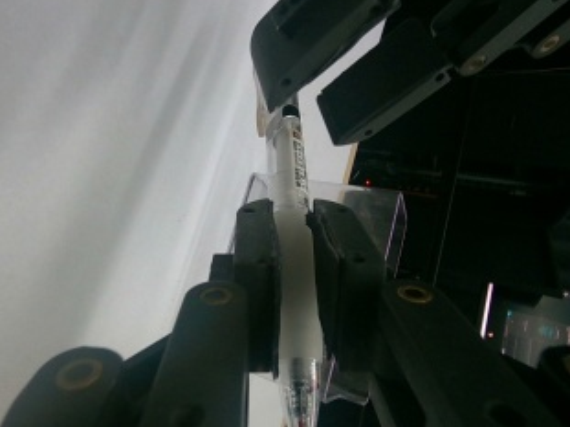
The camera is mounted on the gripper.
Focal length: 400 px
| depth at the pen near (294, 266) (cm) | 9.1 |
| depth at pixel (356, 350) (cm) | 8.0 |
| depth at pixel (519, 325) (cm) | 194.5 |
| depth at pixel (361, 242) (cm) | 8.4 |
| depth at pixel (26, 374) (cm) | 14.5 |
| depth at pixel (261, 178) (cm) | 28.2 |
